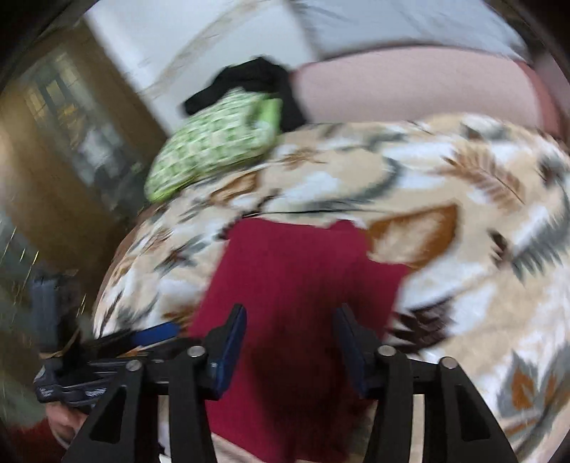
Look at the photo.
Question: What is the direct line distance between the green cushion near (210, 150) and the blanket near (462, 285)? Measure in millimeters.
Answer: About 593 millimeters apart.

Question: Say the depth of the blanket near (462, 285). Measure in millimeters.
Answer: The blanket near (462, 285) sits about 172 millimeters away.

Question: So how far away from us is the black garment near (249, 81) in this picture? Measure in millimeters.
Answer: It's 495 millimeters away.

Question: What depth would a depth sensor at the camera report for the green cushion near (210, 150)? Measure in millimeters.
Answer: Depth: 508 millimeters.

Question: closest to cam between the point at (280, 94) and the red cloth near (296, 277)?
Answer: The red cloth near (296, 277), by the look of it.

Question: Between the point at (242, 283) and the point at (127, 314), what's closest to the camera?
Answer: The point at (242, 283), by the look of it.

